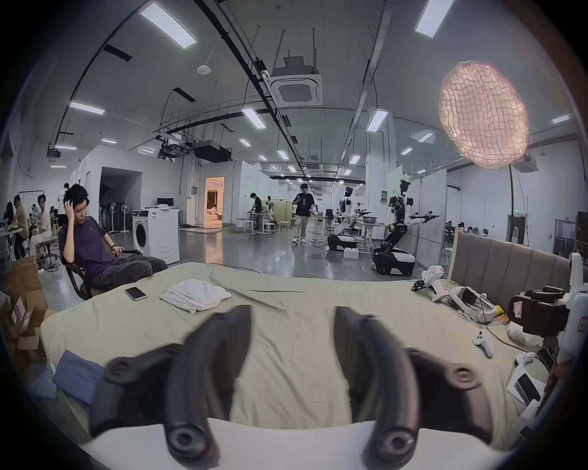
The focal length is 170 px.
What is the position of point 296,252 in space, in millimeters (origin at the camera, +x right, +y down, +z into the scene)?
(42, 362, 3689)

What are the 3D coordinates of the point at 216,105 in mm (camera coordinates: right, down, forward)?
(-2499, -4189, 4192)

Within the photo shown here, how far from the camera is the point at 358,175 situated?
6893 mm

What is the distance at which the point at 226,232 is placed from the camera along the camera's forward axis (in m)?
5.707

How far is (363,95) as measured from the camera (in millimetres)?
3270

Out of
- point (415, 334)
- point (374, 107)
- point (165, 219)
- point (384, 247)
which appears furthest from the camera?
point (374, 107)

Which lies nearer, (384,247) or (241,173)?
(384,247)

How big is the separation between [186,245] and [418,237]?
205.72 inches

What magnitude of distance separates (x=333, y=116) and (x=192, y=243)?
6358 mm

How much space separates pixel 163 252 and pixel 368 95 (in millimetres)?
6432

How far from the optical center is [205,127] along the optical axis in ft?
18.125

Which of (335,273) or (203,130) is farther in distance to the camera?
(203,130)

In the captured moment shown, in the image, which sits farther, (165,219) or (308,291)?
(165,219)

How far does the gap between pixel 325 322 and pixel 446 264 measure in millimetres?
3201

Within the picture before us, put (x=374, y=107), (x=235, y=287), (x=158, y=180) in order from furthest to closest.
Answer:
(x=158, y=180), (x=374, y=107), (x=235, y=287)

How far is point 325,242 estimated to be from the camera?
4652 millimetres

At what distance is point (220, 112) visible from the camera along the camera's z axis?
444.2 cm

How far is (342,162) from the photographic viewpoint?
22.861 ft

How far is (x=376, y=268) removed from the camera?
2530 millimetres

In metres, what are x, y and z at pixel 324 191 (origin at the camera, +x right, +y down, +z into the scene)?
(1.290, -1.880, 7.132)

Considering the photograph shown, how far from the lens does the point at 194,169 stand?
20.756 ft

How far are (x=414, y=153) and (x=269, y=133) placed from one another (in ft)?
20.195

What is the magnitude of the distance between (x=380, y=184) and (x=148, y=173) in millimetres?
8410
